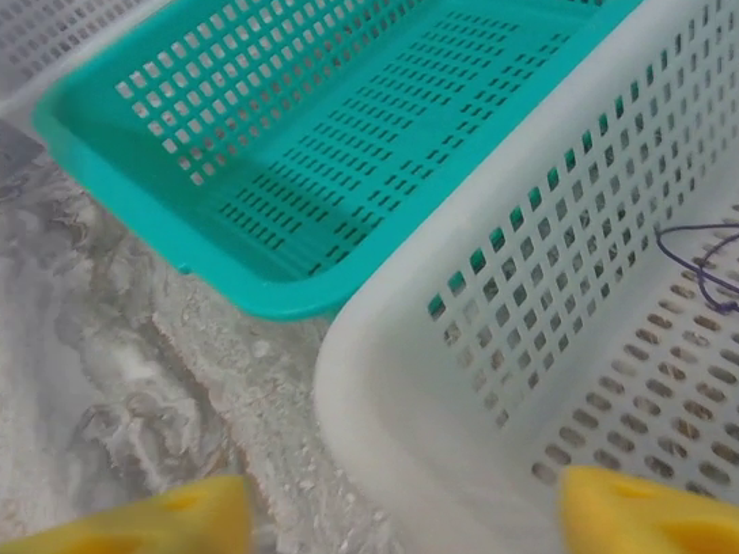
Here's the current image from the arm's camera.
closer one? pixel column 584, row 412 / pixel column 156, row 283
Pixel column 584, row 412 is closer.
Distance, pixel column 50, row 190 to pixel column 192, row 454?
About 30.8 centimeters, straight-line.
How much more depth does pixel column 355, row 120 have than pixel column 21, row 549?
I'd say 31.7 centimeters.
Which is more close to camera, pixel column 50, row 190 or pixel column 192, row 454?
The closer one is pixel column 192, row 454.
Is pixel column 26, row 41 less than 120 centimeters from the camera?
Yes
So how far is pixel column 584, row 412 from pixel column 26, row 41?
I'd say 56.1 centimeters.
